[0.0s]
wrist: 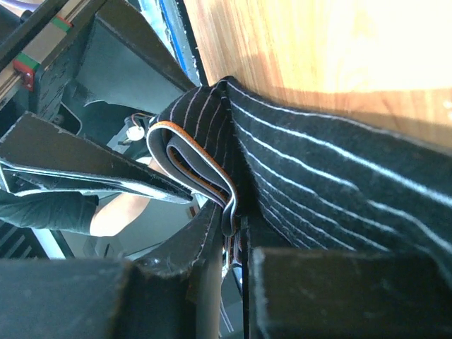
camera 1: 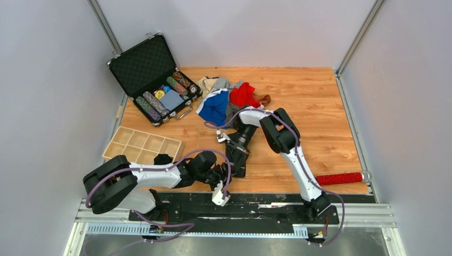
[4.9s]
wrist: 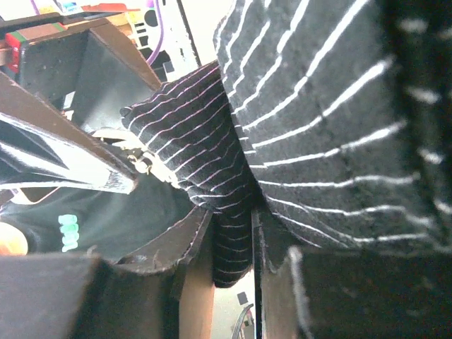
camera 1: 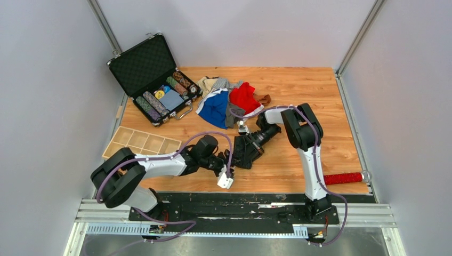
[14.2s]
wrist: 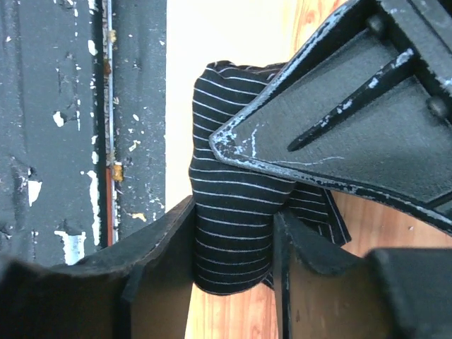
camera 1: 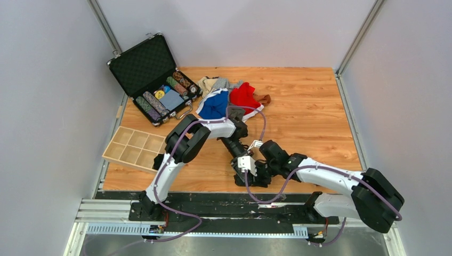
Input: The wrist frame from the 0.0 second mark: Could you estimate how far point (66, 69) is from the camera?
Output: Maybe 16 cm.
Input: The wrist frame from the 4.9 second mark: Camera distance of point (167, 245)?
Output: Somewhere near 9 cm.
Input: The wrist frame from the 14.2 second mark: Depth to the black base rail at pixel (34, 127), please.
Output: Maybe 17 cm.
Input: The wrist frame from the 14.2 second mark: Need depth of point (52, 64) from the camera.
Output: That's 17 cm.
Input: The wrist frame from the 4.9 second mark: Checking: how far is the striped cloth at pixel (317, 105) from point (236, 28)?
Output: 3 cm
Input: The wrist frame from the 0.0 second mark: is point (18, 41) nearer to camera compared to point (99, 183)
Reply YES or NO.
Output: YES
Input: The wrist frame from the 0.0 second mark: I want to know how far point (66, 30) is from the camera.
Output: Close to 13 cm.
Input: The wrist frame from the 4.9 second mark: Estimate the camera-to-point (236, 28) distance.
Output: That's 7 cm.
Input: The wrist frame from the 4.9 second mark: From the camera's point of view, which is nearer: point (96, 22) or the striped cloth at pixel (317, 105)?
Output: The nearer one is the striped cloth at pixel (317, 105).
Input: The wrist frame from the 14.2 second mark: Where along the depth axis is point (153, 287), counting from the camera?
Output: It's roughly 7 cm from the lens.
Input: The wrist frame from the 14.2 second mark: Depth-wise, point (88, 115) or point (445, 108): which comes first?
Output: Point (445, 108) is in front.
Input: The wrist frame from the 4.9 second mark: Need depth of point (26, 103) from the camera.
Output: 13 cm.
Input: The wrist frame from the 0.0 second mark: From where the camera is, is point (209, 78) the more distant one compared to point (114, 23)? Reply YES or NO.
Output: YES
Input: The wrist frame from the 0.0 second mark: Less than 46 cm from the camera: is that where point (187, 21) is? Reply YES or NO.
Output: YES
